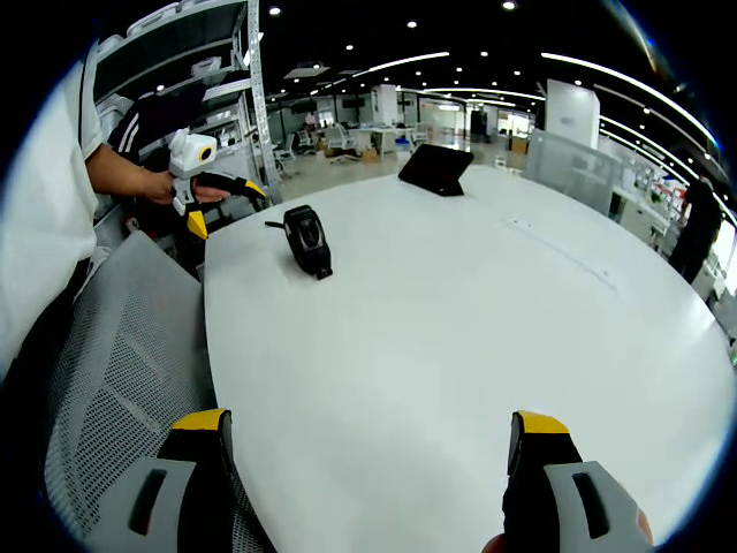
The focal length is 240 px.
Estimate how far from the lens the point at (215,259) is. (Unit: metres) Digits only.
0.400
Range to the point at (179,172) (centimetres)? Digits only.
25.8
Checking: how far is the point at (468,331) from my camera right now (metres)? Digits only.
0.247
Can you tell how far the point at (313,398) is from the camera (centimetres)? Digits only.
20.0
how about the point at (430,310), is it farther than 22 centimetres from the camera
yes
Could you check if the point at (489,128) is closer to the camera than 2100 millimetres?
no
